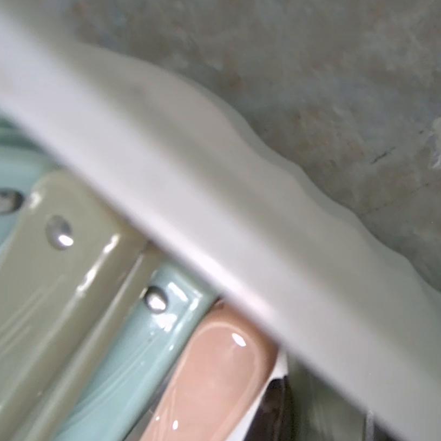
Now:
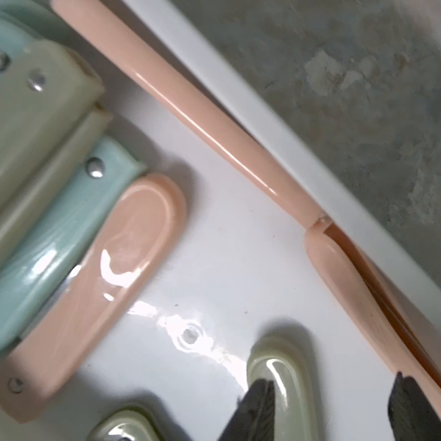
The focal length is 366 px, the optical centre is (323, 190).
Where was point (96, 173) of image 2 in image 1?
[157, 304]
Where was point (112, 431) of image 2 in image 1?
out of view
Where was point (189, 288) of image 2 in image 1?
hidden
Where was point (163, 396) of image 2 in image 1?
out of view
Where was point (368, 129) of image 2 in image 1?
out of view
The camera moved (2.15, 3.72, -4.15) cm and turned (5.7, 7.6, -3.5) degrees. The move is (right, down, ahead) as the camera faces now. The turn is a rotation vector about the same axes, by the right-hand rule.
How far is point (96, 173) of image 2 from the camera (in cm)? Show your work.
In image 1: (157, 304)
Lens distortion: small, but non-square pixels can throw off triangulation
Depth ≈ 12.2 cm
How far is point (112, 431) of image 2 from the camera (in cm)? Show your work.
In image 1: out of view, so can't triangulate
Depth ≈ 13.6 cm
